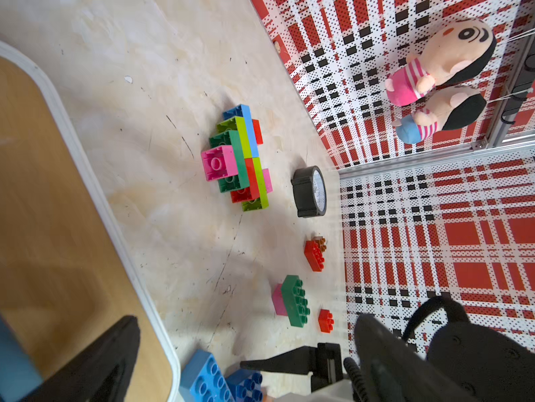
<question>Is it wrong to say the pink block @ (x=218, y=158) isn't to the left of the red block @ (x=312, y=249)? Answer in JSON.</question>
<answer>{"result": "yes"}</answer>
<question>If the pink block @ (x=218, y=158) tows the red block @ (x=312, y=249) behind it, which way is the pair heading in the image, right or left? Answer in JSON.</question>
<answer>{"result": "left"}</answer>
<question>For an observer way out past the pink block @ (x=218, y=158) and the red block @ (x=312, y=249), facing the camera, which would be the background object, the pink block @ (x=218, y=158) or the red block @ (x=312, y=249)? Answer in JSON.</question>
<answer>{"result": "the pink block"}</answer>
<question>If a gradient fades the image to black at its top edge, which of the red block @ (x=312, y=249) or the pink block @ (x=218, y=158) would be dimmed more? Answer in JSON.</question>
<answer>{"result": "the pink block"}</answer>
